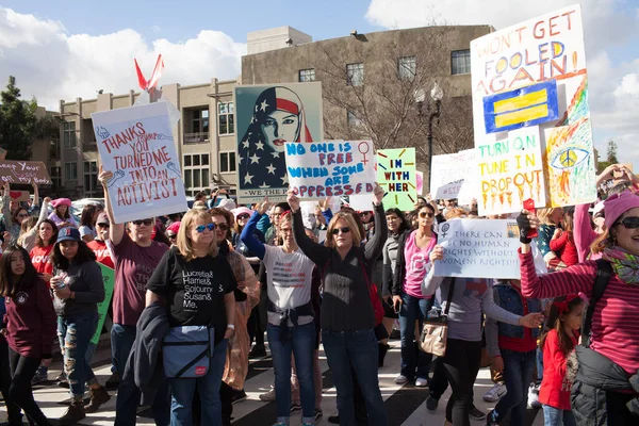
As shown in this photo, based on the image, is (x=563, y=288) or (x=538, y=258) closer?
(x=563, y=288)

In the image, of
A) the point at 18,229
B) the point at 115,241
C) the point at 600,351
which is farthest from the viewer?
the point at 18,229

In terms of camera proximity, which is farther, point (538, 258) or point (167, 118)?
point (167, 118)

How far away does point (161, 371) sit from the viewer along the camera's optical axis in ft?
13.9

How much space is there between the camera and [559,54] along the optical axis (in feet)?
13.2

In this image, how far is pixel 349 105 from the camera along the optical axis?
25312mm

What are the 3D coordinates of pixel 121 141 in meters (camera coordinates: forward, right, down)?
(5.35, -1.85, -0.67)

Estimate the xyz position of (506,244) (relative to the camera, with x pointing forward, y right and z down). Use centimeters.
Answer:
(430, 140, 24)

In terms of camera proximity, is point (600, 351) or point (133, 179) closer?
point (600, 351)

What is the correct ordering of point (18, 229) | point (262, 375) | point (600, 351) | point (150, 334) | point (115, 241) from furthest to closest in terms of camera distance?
point (18, 229) > point (262, 375) > point (115, 241) > point (150, 334) > point (600, 351)

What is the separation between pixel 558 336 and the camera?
13.9ft

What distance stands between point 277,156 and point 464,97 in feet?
66.7

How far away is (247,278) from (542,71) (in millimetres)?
2948

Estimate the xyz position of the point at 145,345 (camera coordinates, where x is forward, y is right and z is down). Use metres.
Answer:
(4.09, -1.24, 0.95)

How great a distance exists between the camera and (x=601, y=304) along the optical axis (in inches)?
127

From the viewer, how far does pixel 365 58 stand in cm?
3005

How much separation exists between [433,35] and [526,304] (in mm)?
24673

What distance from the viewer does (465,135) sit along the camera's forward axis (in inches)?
952

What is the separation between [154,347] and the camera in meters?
4.06

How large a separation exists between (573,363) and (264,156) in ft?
15.6

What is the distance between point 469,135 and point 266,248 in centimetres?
2019

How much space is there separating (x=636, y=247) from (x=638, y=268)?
0.13 meters

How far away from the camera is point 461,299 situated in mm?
4711
